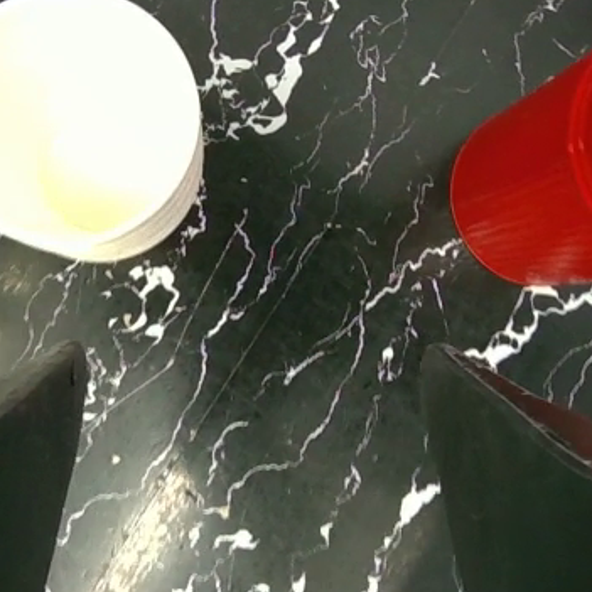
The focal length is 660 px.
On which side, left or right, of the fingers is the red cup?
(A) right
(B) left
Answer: (A)
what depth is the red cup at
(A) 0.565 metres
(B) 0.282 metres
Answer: (B)
